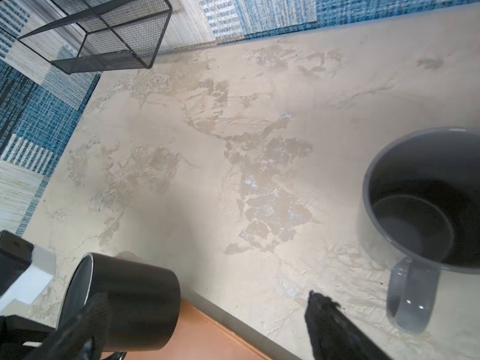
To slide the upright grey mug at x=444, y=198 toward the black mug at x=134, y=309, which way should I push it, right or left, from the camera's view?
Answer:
left
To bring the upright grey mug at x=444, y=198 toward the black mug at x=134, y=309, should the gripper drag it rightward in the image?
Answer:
no
